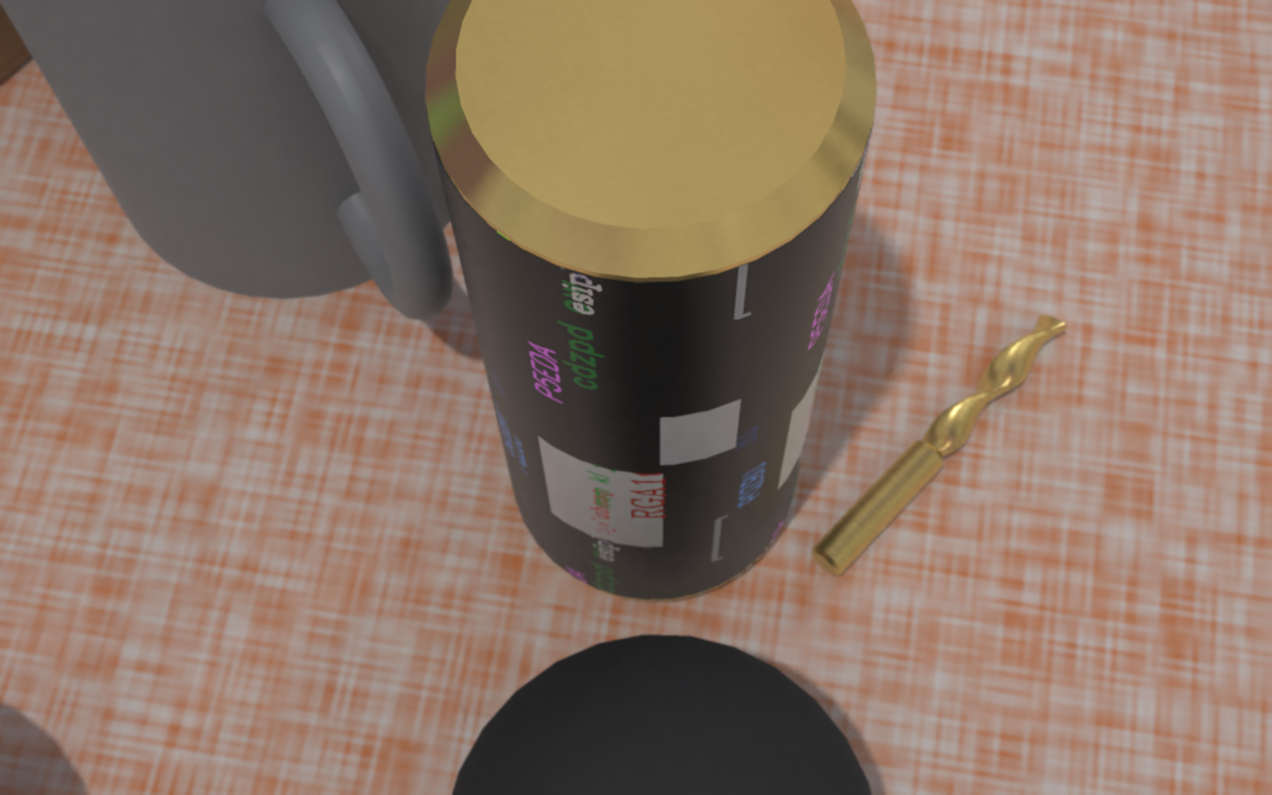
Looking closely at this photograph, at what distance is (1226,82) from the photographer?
0.349m

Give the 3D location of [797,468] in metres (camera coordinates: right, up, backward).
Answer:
(0.028, -0.012, -0.287)

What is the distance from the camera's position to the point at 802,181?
0.614 ft

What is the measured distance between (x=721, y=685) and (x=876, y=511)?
0.246 ft

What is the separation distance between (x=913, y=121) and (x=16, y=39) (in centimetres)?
18.6

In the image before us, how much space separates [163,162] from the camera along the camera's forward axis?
0.287 metres

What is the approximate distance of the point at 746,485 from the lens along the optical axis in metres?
0.259

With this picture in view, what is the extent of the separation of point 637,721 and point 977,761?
87 mm

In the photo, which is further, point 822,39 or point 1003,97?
point 1003,97

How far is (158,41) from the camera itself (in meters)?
0.253

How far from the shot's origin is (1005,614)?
304 mm

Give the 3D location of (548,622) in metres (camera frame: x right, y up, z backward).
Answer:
(-0.016, -0.041, -0.305)

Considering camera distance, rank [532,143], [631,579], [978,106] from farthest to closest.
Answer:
[978,106] > [631,579] > [532,143]

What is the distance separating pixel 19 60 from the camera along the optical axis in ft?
1.152

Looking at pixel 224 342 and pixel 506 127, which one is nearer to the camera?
pixel 506 127

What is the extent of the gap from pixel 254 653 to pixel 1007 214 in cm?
16.9

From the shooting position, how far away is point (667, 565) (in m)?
0.283
